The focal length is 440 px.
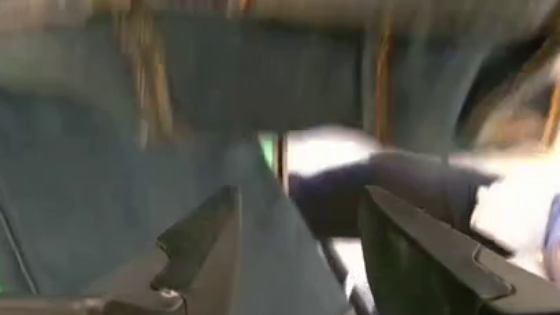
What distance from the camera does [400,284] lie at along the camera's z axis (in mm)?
83

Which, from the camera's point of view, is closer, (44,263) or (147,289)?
(147,289)

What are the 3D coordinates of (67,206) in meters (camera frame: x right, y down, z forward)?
(-0.141, 0.032, 0.287)

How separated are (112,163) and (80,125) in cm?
3.6

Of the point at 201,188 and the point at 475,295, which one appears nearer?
the point at 475,295

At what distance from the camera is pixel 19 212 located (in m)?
0.268

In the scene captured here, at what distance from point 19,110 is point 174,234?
264 mm

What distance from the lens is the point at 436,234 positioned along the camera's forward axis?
3.16 inches

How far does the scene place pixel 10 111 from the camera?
279 mm

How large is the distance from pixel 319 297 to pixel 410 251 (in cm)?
31.7

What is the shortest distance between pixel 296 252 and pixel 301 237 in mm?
15

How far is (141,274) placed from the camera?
0.064 meters

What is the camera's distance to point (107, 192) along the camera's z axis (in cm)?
30.5

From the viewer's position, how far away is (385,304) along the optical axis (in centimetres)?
9.1

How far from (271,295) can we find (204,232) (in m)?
0.293

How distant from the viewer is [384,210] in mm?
91

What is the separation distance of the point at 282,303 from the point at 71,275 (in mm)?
163

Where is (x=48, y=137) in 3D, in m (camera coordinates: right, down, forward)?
(-0.159, -0.013, 0.291)

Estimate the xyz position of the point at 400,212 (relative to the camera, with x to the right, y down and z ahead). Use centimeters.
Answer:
(2.3, 1.1, 9.0)

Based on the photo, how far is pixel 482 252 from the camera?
7.5 cm
